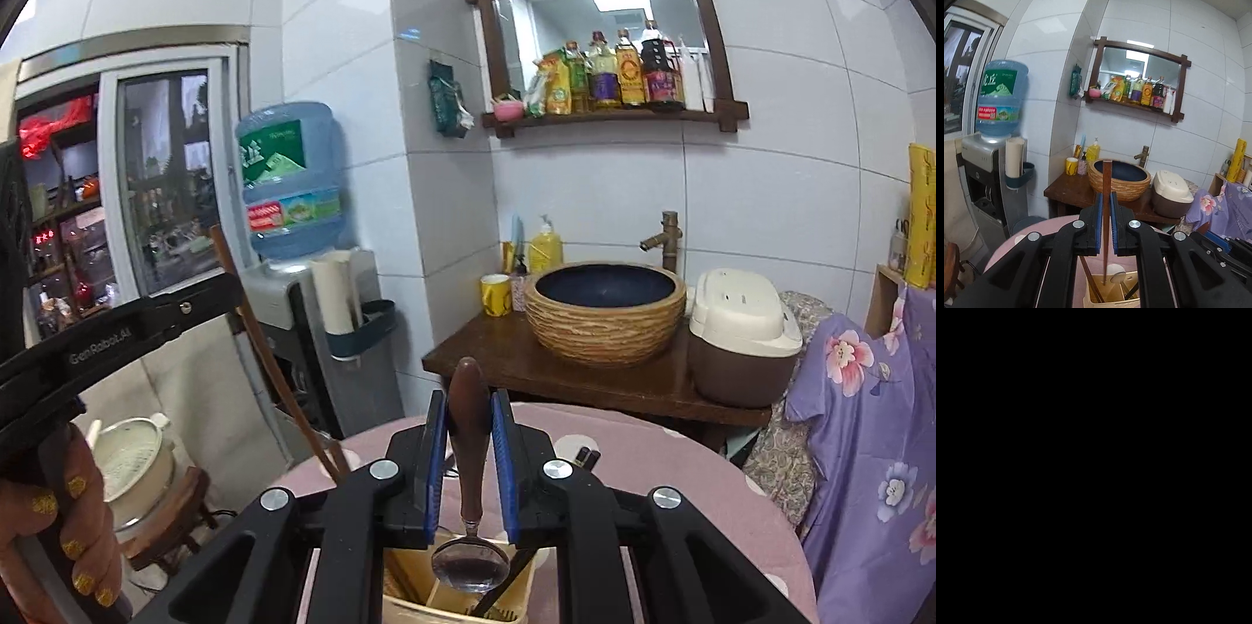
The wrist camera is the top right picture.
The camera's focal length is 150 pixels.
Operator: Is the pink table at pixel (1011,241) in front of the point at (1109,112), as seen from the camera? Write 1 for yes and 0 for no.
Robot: 1
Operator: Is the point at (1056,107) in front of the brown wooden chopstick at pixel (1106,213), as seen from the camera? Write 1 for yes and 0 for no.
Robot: 0
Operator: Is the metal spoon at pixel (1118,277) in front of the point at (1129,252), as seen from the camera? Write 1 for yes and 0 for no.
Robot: 0
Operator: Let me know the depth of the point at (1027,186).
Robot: 84.7 cm or so.
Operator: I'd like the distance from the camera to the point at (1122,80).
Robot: Approximately 90.5 cm.
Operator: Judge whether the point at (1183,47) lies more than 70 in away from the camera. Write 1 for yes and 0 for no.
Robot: 0
